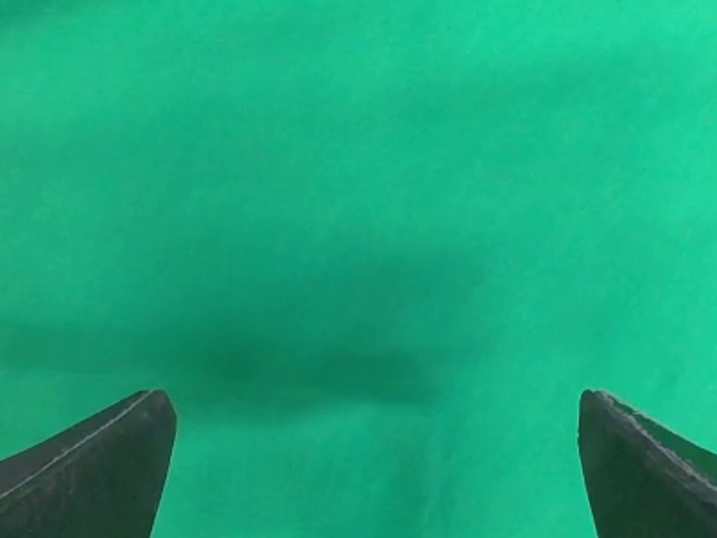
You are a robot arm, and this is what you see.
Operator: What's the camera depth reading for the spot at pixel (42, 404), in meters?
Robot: Looks like 0.188 m.
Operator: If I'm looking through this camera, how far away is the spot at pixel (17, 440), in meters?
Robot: Somewhere near 0.189 m.
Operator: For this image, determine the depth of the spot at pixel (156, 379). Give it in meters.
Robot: About 0.191 m.
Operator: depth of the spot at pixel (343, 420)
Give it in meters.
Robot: Roughly 0.202 m from the viewpoint.
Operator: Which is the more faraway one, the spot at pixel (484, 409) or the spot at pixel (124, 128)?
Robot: I think the spot at pixel (484, 409).
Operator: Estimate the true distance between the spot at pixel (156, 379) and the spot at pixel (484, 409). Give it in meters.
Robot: approx 0.094 m
